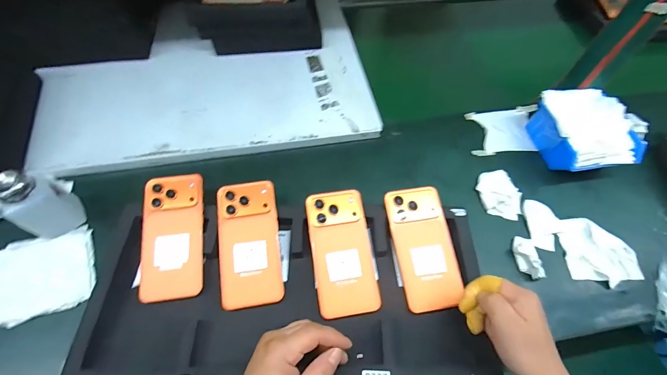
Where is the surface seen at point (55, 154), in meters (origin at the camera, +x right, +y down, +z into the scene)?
(-0.437, -0.052, 0.494)

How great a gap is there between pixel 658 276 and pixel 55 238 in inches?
33.47

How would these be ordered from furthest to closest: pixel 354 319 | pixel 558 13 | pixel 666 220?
pixel 558 13, pixel 666 220, pixel 354 319

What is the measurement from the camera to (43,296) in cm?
39.8

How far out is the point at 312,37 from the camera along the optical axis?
2.089ft

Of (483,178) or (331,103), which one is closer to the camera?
(483,178)

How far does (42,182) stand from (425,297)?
509mm

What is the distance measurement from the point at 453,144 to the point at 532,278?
249 millimetres

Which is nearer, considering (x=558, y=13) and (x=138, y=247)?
(x=138, y=247)

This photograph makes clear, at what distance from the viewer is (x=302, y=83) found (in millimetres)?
605

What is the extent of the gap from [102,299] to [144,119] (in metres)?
0.301

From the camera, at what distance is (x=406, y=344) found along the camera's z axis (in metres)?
0.370

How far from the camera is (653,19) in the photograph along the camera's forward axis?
17.13 inches

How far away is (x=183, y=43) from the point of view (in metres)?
0.653

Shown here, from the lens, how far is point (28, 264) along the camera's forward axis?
41.3 centimetres

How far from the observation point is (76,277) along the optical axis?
1.354 feet

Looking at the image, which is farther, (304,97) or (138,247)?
(304,97)

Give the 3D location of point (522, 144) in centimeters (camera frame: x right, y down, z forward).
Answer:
(34.1, -7.7, 56.7)

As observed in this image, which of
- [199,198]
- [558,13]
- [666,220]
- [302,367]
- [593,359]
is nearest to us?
[302,367]

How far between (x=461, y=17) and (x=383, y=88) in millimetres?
293

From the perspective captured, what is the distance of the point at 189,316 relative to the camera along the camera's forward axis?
1.247ft

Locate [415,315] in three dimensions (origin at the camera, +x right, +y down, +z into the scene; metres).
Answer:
(0.103, 0.161, 0.395)

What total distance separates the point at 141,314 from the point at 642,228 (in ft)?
2.338
